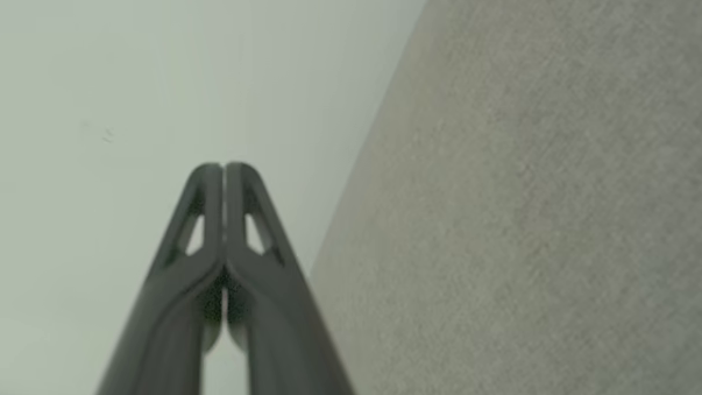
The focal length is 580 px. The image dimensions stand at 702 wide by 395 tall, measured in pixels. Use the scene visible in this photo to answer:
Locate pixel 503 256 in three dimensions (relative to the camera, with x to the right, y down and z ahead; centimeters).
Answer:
(6.3, 2.4, 26.5)

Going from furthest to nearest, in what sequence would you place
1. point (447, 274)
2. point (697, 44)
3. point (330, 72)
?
point (330, 72), point (447, 274), point (697, 44)

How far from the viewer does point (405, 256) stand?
0.357m

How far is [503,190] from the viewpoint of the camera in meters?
0.271

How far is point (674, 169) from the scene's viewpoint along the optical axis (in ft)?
0.632

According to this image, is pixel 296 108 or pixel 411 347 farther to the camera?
pixel 296 108

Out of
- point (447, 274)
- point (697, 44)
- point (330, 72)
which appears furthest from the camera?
point (330, 72)

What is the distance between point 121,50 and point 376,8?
0.913ft

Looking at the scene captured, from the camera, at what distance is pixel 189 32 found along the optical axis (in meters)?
0.581

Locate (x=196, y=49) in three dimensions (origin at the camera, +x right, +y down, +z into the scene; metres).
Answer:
(-0.167, -0.163, 0.596)

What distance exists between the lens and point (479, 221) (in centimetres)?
28.6

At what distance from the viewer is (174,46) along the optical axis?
1.928 feet

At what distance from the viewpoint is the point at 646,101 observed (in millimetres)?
204

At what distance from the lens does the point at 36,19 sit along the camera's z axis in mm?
520

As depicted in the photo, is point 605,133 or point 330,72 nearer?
point 605,133

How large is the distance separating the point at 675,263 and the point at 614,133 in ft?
0.162

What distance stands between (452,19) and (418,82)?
0.050m

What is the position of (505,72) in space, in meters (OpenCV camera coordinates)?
(0.071, -0.059, 0.284)

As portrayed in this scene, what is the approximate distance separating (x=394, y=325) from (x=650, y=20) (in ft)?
0.697

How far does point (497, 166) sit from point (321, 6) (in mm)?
378

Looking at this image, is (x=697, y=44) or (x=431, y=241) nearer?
(x=697, y=44)

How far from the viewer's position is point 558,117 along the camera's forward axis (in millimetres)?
244

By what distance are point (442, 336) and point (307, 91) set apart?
0.408 metres
